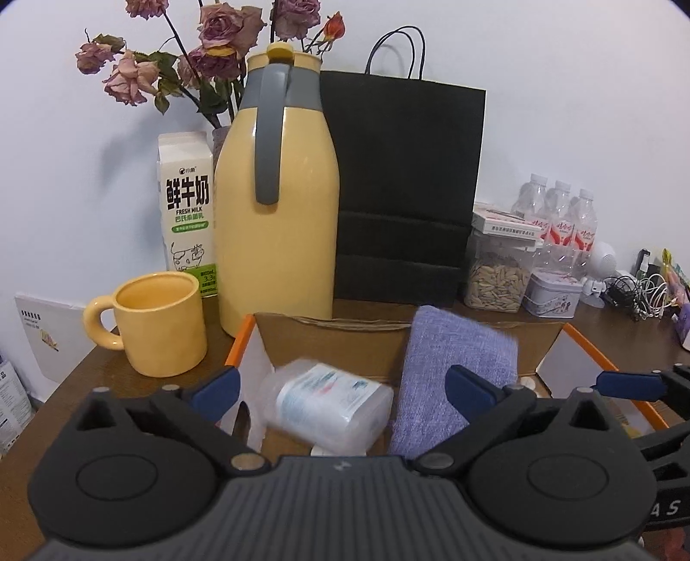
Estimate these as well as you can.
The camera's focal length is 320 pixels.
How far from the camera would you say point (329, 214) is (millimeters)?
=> About 326 mm
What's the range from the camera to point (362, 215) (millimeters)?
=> About 436 mm
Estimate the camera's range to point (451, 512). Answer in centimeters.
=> About 4.3 cm
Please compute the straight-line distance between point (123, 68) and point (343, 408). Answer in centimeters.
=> About 42.2 cm
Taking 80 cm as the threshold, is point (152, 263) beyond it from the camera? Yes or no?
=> No
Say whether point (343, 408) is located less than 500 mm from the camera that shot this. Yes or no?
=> Yes
